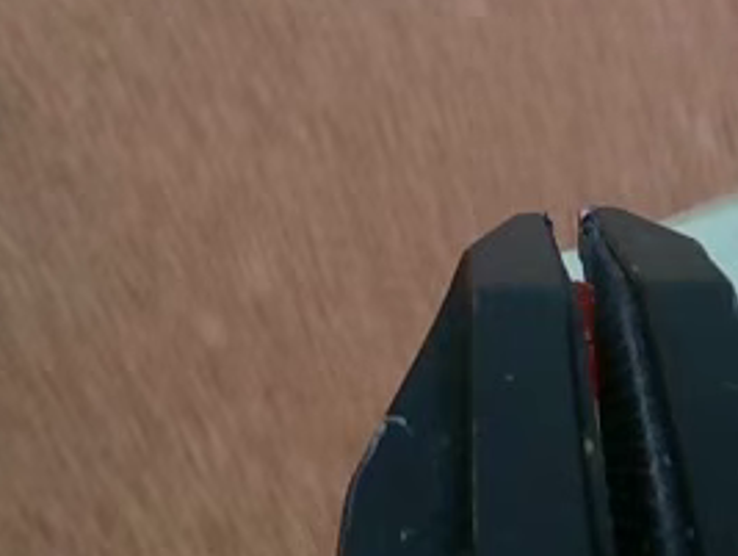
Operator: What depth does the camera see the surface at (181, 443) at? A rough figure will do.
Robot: Around 14 cm.
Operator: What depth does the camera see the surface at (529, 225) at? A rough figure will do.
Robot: Around 9 cm.
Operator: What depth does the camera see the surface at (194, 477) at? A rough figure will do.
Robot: Around 14 cm.
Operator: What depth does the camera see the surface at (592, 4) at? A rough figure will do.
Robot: Around 20 cm.
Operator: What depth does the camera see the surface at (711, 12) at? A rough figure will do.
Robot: Around 20 cm.
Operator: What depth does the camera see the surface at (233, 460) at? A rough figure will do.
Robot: Around 14 cm.
